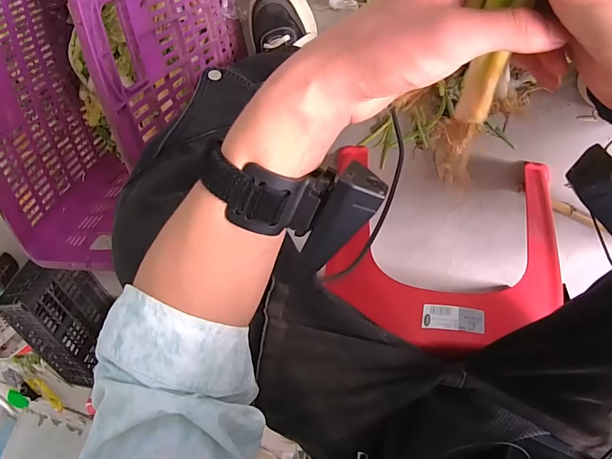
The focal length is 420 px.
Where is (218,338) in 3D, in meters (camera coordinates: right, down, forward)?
(-0.057, 0.068, 0.259)

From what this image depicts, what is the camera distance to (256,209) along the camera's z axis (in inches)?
8.94

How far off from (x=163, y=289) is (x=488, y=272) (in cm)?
87.6

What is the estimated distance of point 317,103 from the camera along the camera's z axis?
8.02 inches

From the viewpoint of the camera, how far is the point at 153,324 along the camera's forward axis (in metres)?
0.242

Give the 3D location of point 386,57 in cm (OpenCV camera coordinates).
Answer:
(3.4, -7.8, 17.7)

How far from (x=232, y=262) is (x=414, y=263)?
76.1cm

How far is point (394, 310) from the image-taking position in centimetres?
49.2

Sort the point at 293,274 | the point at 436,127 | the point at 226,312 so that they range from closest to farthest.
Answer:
the point at 226,312 → the point at 293,274 → the point at 436,127

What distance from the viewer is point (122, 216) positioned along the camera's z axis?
334 millimetres

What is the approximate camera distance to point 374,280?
54.4 centimetres

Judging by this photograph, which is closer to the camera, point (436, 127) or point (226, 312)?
point (226, 312)

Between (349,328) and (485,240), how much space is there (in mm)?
637

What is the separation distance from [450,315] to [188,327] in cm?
32.9

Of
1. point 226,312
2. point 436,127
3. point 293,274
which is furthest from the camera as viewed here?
point 436,127

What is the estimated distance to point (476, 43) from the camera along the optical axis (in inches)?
6.42

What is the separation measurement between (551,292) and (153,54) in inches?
25.19

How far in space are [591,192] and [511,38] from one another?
97 mm

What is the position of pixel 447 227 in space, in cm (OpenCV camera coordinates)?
(30.8, -0.3, 88.5)

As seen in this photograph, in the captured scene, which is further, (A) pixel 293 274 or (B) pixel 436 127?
(B) pixel 436 127

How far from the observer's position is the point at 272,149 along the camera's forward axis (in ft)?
0.715

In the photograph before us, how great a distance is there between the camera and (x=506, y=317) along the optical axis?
0.465 metres
